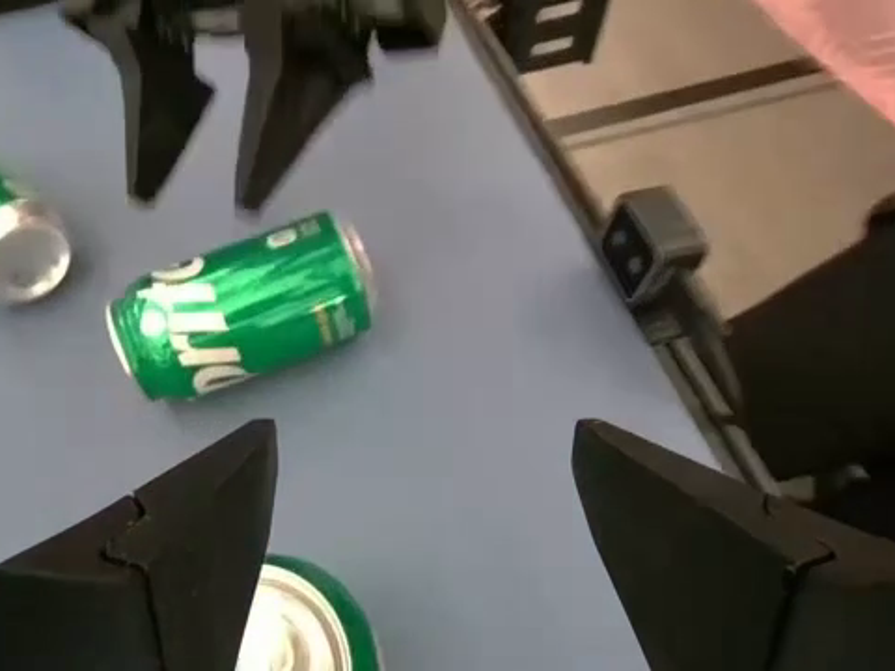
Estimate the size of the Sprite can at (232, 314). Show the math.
Real span ≈ 12.3 cm
Edges: (119, 355), (368, 265)
Apparent span = √((368 − 119)² + (355 − 265)²) = 265 px
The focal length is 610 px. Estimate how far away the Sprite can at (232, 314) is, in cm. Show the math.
Distance = focal length × real span / apparent span = 610 × 12.3 / 265 = 28.3 cm
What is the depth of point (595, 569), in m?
0.27
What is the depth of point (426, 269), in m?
0.36
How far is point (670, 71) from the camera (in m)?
1.86
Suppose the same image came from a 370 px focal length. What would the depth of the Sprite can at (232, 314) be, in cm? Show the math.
Distance = focal length × real span / apparent span = 370 × 12.3 / 265 = 17.2 cm
